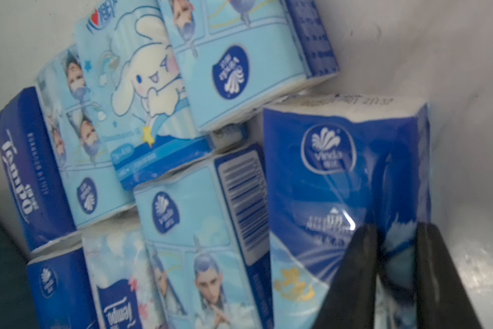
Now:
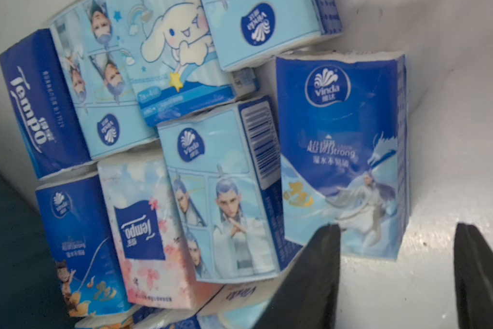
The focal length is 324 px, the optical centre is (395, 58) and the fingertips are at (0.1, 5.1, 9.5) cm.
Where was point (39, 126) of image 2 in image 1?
[26, 194]
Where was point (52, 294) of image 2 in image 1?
out of view
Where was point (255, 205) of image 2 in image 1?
[240, 286]
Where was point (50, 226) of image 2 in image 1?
[39, 307]
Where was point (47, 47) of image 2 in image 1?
[33, 106]
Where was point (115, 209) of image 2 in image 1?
[98, 288]
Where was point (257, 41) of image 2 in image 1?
[231, 93]
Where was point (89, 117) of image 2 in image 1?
[70, 182]
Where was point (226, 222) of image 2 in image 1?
[208, 309]
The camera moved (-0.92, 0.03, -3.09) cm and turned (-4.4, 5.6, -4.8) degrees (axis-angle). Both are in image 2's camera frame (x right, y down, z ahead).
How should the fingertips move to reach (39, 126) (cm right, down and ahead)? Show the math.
Match in image 1: (26, 194)
Lens distortion: small
Corrected for the turn = (26, 194) rotated by (4.4, -5.6, 4.8) degrees = (-55, 146)
Shift in x = -55 - 39 = -94 px
Pixels from centre = -55 - 395 = -450 px
Depth = (focal length * move right - pixels from centre * move ahead) / shift = (324 * (-0.92) - (-450) * (-3.09)) / (-94) = (-298.08 - 1390.5) / (-94) = -1688.58 / (-94) = 18.0 cm
Right of the camera ~ -19.8 cm
Down from the camera ~ 3.6 cm
From the fingertips = (right, down, depth) - fingertips = (-19.8, 3.6, 18.0) - (0.1, 5.1, 9.5) = (-19.9, -1.5, 8.5) cm
Between the fingers? no
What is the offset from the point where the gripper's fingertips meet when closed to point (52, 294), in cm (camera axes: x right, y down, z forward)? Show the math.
Match in image 1: out of view, so can't triangulate
Estimated depth ~ 20.4 cm
Right of the camera ~ -21.7 cm
Down from the camera ~ 13.9 cm
From the fingertips = (right, down, depth) - fingertips = (-21.7, 13.9, 20.4) - (0.1, 5.1, 9.5) = (-21.8, 8.8, 10.9) cm
Between the fingers? no
